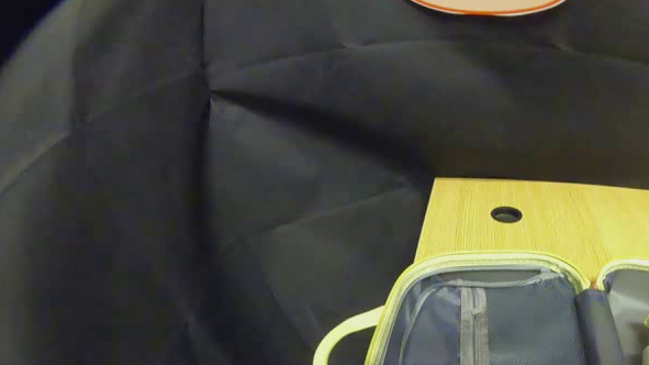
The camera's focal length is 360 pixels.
[request] Depth of the spot at (463, 64) from the viewer (inches)? Use a full sentence.
[reply] The estimated depth of the spot at (463, 64) from the camera is 20.6 inches.
[request] Tell me the distance from the viewpoint to the spot at (517, 234). (Unit: inches) Use a full sentence.
[reply] In this image, the depth of the spot at (517, 234) is roughly 21.4 inches.
[request] Is the spot at (603, 199) at less than 10 inches from the camera?
[reply] No
[request] How much distance separates the camera from the spot at (200, 252) (inches)? Use a full sentence.
[reply] The z-distance from the camera to the spot at (200, 252) is 28.4 inches.
